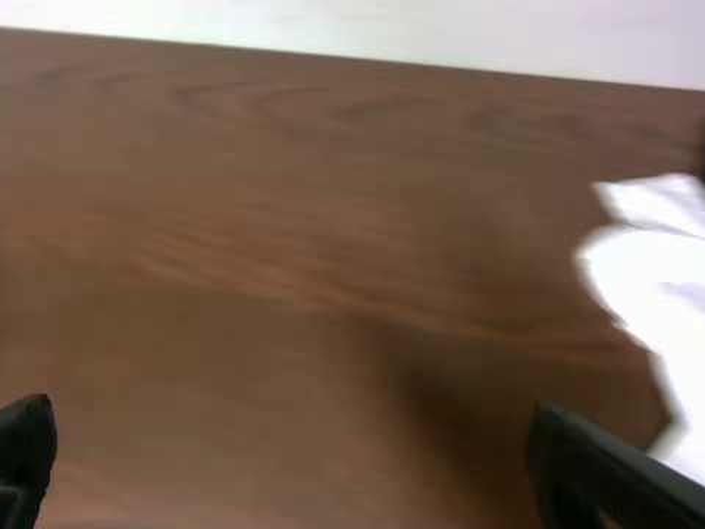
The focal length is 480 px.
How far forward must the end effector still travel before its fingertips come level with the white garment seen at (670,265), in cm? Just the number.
26.0

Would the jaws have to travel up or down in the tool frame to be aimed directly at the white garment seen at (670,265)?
down

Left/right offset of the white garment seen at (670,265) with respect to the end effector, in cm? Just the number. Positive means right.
29.2

